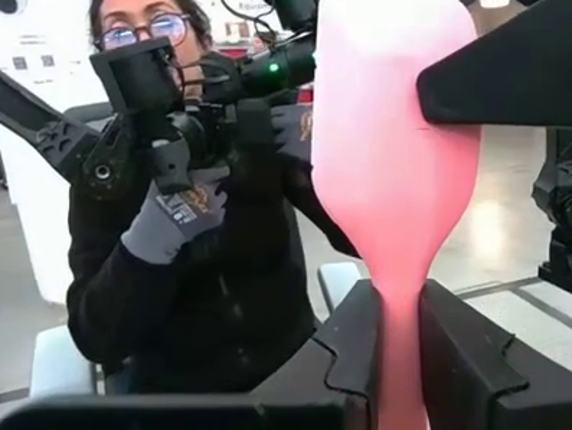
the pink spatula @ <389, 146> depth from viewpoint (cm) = 10.1
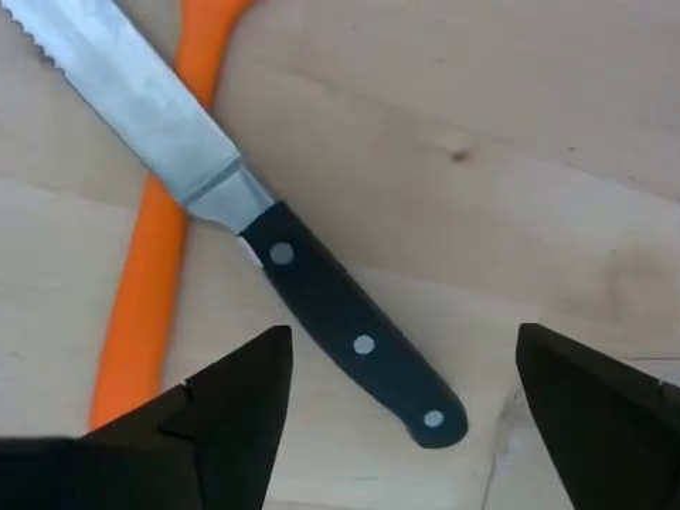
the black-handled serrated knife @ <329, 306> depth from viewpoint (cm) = 12.7
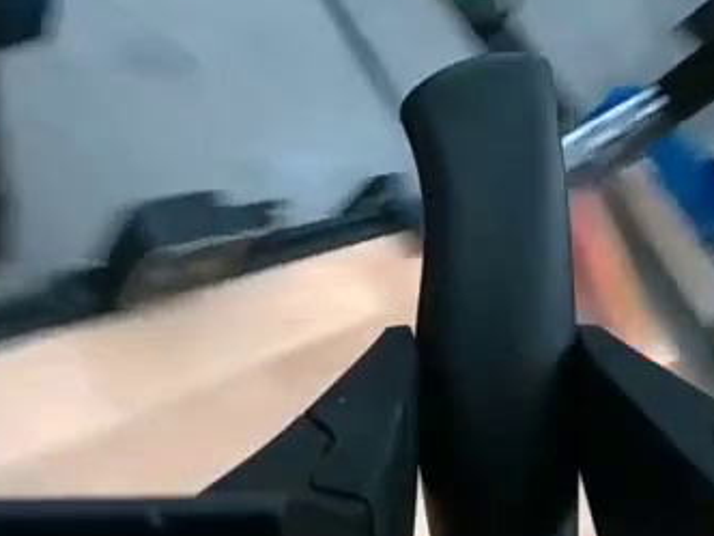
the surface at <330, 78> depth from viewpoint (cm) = 201.0
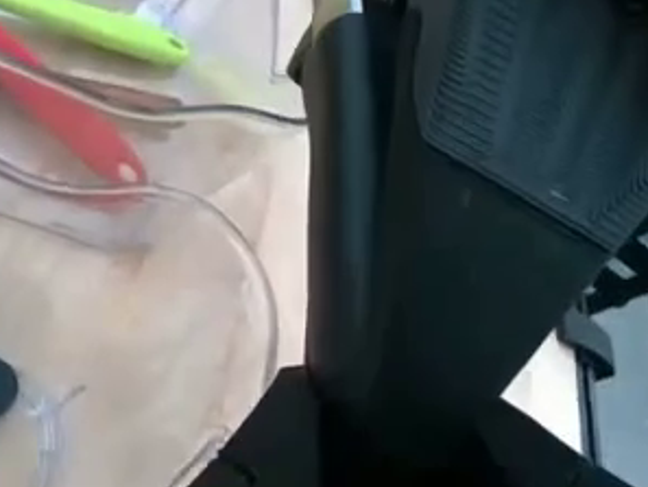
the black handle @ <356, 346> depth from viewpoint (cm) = 8.6
